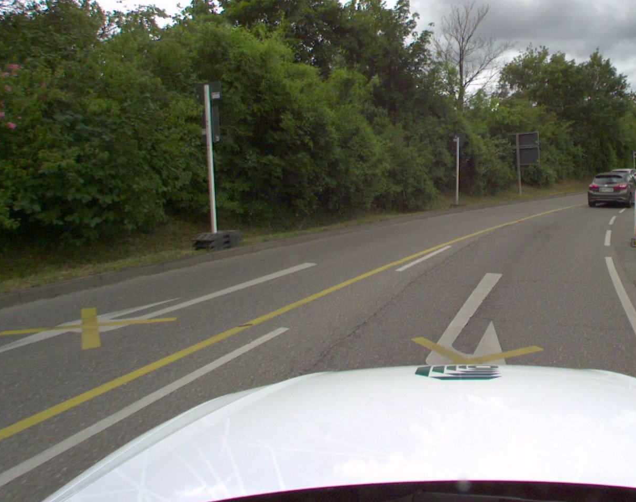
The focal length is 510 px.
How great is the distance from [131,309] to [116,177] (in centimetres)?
391

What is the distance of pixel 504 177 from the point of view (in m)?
25.5

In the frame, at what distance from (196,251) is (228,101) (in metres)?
3.62

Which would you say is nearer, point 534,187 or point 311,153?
point 311,153

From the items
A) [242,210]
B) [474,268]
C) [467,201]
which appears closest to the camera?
[474,268]

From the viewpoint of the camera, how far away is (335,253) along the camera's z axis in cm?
980

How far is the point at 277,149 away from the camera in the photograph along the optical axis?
43.0 ft

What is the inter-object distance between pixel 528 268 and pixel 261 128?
25.7ft

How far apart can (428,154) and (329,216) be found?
18.2ft

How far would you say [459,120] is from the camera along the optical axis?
22049 millimetres

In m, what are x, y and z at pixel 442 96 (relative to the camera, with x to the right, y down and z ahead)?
(5.70, -6.98, 22.32)

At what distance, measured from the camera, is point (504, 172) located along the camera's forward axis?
25.5 m

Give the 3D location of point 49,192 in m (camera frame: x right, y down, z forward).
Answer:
(-3.76, -0.92, 8.66)

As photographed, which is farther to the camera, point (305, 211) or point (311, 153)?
point (305, 211)

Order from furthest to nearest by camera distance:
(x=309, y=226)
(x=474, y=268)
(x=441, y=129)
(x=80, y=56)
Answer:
(x=441, y=129) → (x=309, y=226) → (x=80, y=56) → (x=474, y=268)

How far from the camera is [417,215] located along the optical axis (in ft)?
53.6

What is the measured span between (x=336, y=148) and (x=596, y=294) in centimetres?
849

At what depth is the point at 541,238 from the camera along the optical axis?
11.0 metres

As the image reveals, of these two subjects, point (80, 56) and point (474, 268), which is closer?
point (474, 268)

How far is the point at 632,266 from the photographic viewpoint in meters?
7.58

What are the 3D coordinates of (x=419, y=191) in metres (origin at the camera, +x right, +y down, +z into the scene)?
(3.81, -2.14, 18.76)

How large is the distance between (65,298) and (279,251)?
3.82 m

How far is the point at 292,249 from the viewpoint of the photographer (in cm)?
1054
